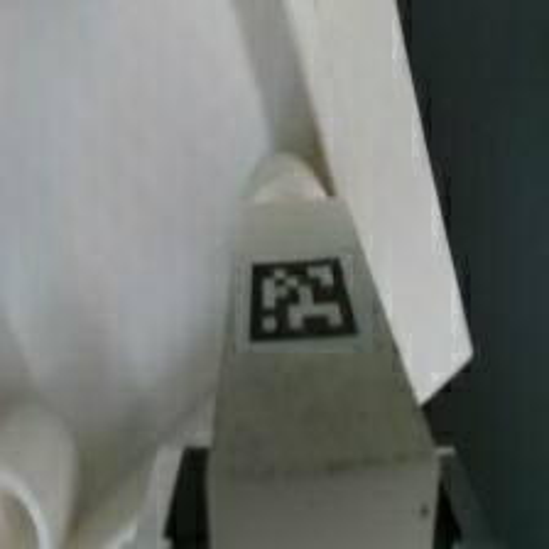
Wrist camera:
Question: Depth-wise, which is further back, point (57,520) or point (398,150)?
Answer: Point (57,520)

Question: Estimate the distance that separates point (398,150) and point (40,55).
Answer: 12.2 cm

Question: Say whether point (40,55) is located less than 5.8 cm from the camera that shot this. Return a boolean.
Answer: False

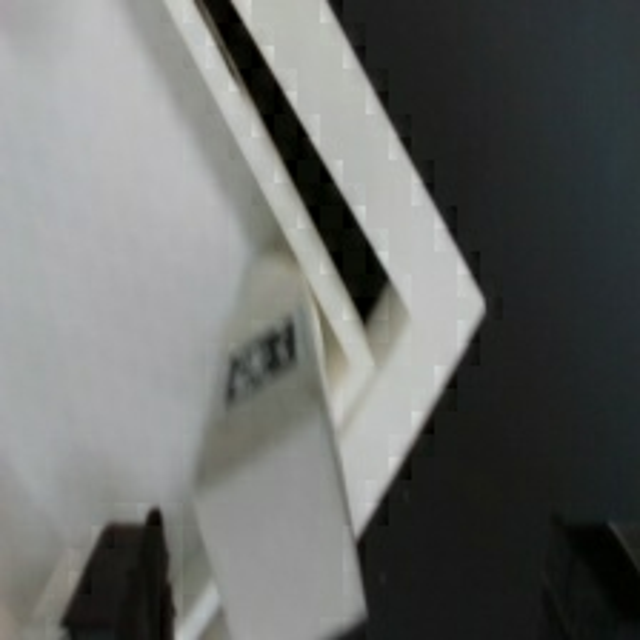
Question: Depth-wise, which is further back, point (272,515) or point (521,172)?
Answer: Point (521,172)

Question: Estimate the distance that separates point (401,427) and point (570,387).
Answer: 9.2 cm

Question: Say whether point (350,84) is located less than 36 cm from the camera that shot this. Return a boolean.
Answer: True

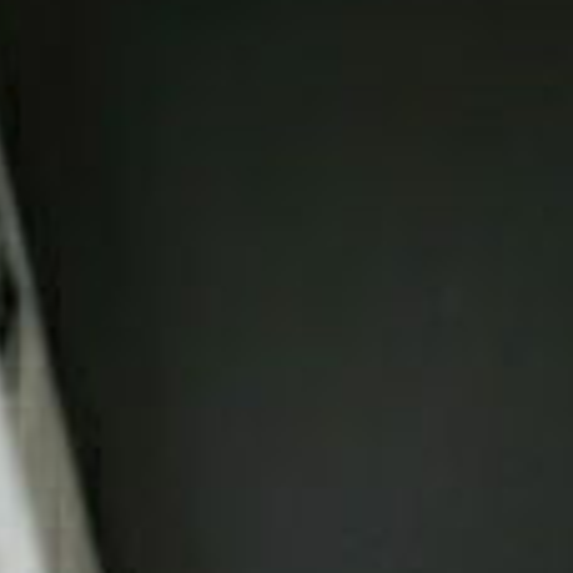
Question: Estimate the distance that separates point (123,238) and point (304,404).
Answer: 4.1 cm

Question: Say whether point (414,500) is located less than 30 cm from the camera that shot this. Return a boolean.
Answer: True

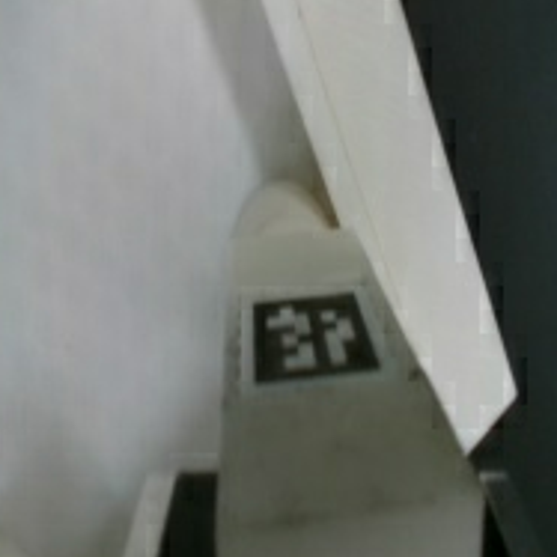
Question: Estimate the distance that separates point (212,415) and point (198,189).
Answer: 4.2 cm

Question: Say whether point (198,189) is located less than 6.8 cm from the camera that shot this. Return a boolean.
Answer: False

